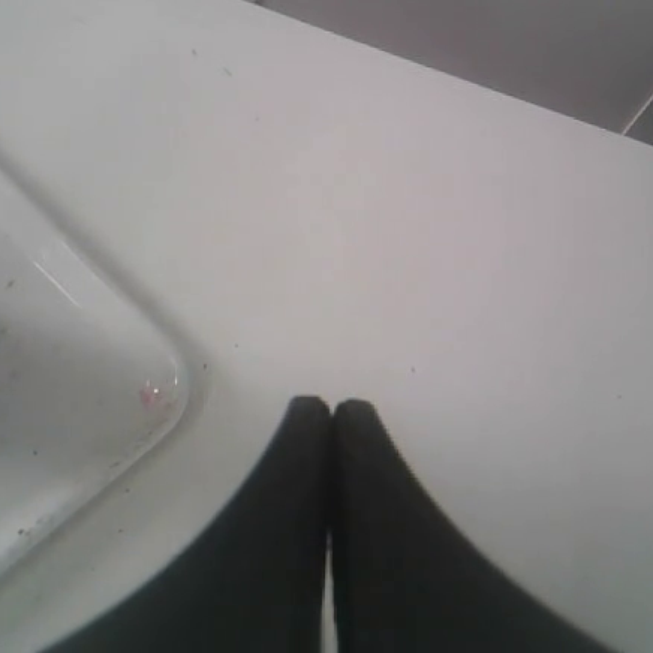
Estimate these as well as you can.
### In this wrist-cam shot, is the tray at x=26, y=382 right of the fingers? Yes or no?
No

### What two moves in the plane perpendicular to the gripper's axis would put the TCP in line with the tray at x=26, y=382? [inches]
5.2 in to the left / 3.6 in down

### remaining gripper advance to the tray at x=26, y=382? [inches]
7.4 in

